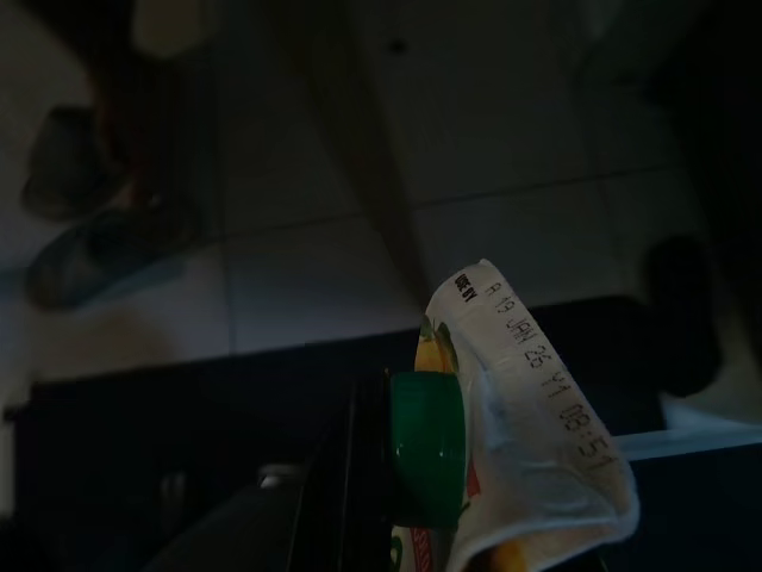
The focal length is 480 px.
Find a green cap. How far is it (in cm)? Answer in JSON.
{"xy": [426, 399], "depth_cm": 8.2}
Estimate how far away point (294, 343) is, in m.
0.664
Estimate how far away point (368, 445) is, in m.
0.075
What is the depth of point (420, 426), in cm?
7.9
